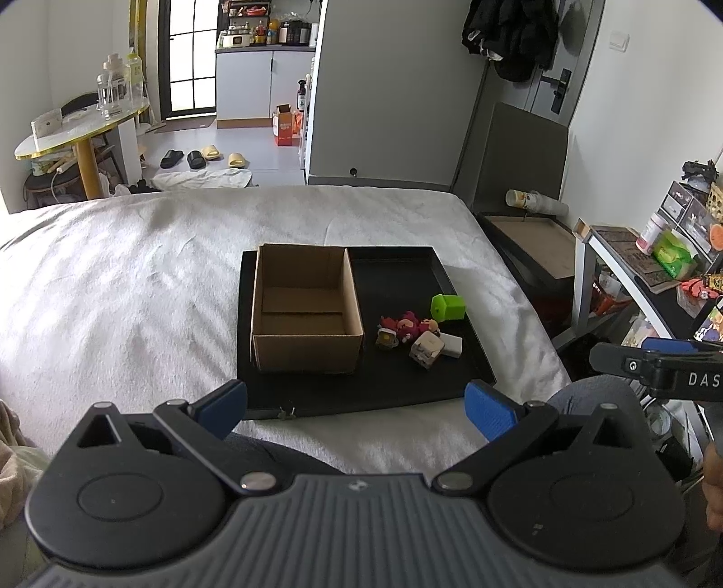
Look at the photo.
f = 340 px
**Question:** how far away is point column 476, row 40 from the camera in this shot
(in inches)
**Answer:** 46.2 in.

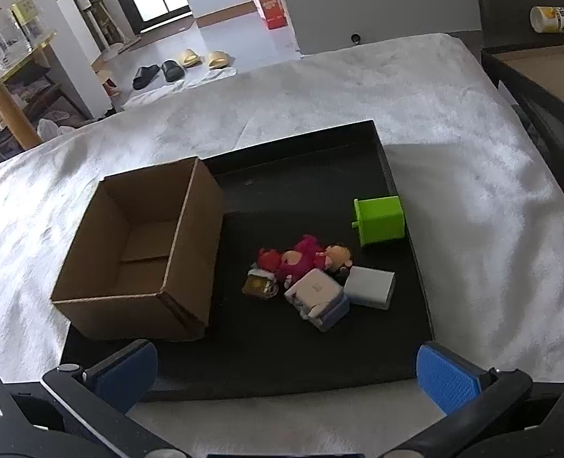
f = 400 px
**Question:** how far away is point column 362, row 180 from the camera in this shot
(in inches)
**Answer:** 20.5 in.

